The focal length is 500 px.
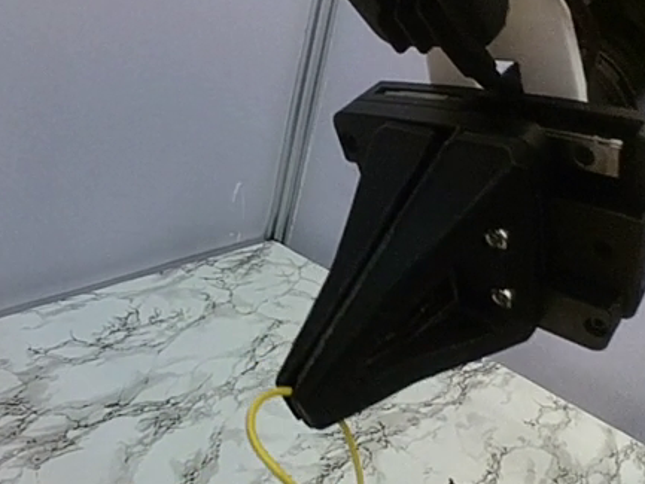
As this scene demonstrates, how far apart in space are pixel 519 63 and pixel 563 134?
0.89 inches

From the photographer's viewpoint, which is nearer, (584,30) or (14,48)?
(584,30)

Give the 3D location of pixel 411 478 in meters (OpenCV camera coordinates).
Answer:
(0.086, 0.218, 0.427)

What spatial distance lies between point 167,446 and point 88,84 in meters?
0.40

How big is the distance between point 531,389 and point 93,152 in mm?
625

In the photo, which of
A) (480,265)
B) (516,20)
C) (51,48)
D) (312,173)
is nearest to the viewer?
(516,20)

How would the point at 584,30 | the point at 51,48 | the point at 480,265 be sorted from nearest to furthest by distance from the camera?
the point at 480,265 → the point at 584,30 → the point at 51,48

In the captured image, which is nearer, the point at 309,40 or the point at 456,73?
the point at 456,73

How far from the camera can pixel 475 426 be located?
0.51 m

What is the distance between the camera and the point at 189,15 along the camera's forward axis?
581 mm

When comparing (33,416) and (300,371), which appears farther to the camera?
(33,416)

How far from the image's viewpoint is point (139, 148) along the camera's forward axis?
60.4 centimetres

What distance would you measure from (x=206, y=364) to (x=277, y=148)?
1.394ft

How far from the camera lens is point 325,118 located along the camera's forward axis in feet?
2.65

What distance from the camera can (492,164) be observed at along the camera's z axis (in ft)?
0.37

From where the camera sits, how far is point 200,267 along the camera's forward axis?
0.70 metres

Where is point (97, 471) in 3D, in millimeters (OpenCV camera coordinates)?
(-181, 188, 352)

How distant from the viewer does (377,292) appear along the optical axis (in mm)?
114

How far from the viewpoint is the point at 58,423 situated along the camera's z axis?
0.38 m

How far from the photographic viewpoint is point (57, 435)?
0.37m

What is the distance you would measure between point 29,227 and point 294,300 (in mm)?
358

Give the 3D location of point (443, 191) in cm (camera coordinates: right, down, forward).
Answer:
(2.9, -1.2, 11.7)
